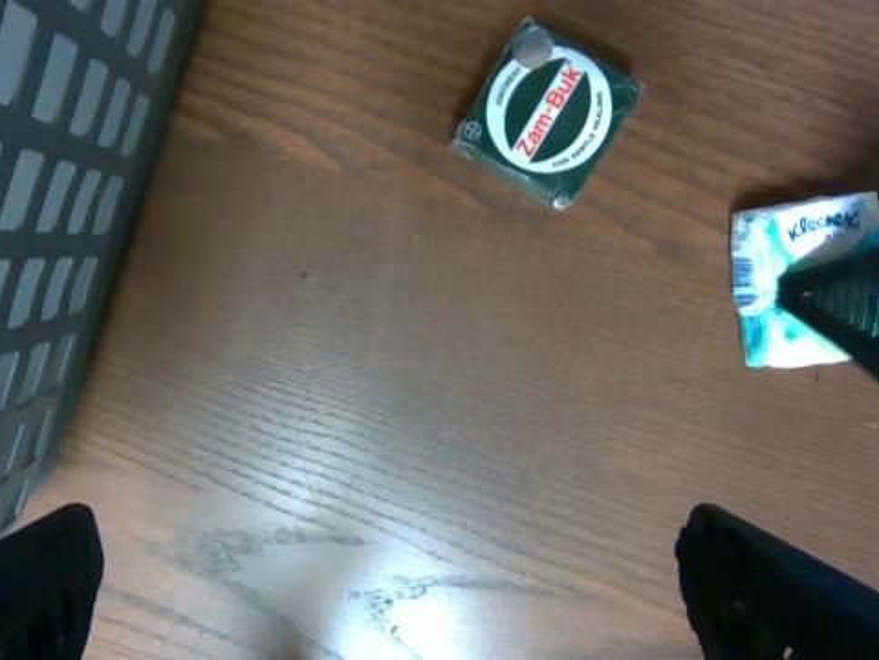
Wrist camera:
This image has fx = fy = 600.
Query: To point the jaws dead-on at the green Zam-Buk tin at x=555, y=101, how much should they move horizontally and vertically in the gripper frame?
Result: Right: 7.7 centimeters; up: 4.8 centimeters.
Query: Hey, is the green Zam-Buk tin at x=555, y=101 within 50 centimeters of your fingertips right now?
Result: Yes.
